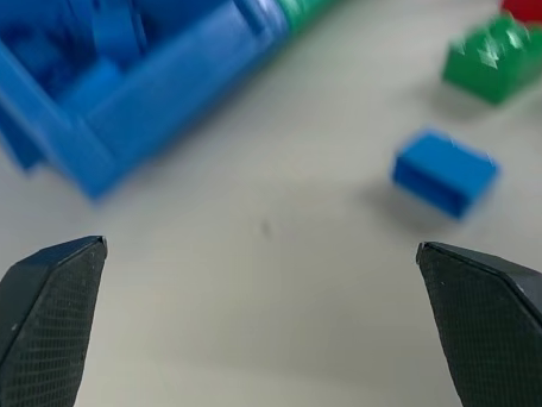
Pick the nearer of the spot at (344, 232) and the spot at (262, 41). -> the spot at (344, 232)
Which of the two, the spot at (104, 27) or the spot at (4, 323), is further from the camera? -> the spot at (104, 27)
From where this photo was taken, how far away is the spot at (490, 382)? In mm, please. No need to be exact. -> 78 mm
Range to the spot at (52, 374)? In mm, please. No need to be exact. -> 68 mm
